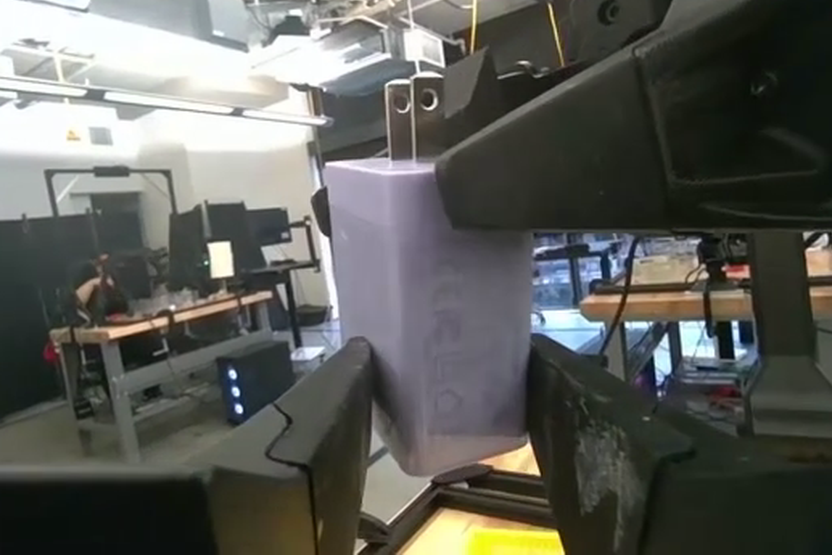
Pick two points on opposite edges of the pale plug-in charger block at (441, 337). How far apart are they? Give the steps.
Actual size ≈ 5.5 cm
Opposite edges: (422, 161), (456, 465)
Apparent size = √((456 - 422)² + (465 - 161)²) = 306 px
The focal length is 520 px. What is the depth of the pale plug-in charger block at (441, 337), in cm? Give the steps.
Distance from the camera = focal length × actual size / apparent size = 520 × 5.5 / 306 = 9.3 cm
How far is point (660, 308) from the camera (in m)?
1.65
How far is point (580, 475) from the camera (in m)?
0.08
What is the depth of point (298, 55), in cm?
463.4
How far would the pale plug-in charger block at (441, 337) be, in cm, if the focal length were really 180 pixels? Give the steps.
Distance from the camera = focal length × actual size / apparent size = 180 × 5.5 / 306 = 3.2 cm
